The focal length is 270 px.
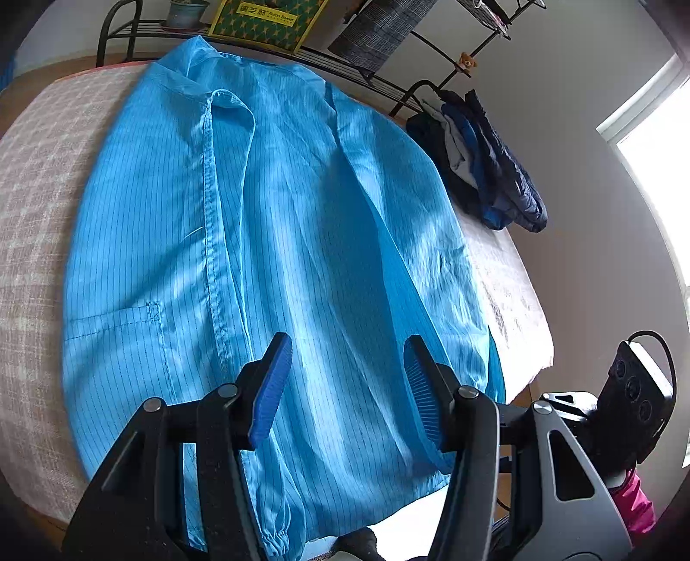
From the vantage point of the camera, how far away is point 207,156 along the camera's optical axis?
0.770 feet

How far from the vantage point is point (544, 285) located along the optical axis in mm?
1002

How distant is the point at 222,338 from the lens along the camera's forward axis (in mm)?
173

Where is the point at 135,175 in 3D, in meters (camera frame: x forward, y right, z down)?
(0.189, -0.209, -0.097)

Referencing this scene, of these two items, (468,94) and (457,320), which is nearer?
(457,320)

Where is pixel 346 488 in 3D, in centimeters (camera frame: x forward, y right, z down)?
(15.7, 0.1, 16.8)

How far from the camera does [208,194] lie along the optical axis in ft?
0.714

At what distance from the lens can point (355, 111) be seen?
0.419 meters

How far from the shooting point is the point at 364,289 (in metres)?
0.263

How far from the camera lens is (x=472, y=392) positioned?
67 mm

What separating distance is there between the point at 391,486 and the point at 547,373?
49.33 inches

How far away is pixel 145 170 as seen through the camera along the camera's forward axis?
19.7cm

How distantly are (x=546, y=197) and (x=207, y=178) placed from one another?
4.452ft

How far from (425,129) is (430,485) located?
645mm

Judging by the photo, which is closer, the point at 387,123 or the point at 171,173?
the point at 171,173

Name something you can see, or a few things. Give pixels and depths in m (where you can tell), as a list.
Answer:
- checked bed cover (39, 181)
- potted plant (186, 13)
- large blue pinstriped coat (276, 241): 0.237 m
- yellow-green bag (268, 21)
- black metal bed rail (368, 77)

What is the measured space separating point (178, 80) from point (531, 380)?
80.1 cm

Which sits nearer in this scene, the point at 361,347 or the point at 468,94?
the point at 361,347
